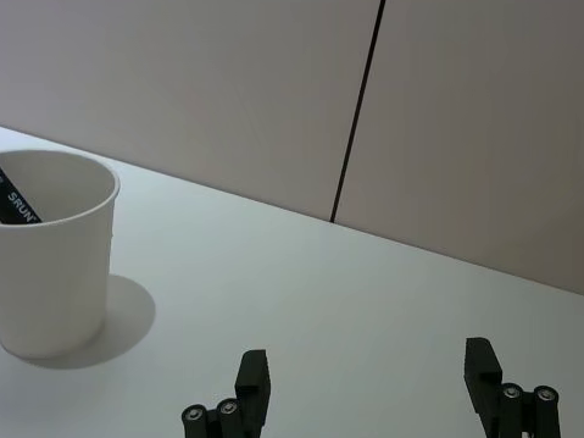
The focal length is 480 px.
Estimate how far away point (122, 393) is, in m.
0.306
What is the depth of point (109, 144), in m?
0.522
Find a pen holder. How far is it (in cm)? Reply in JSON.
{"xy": [42, 253], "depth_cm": 25.1}
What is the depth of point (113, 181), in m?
0.293
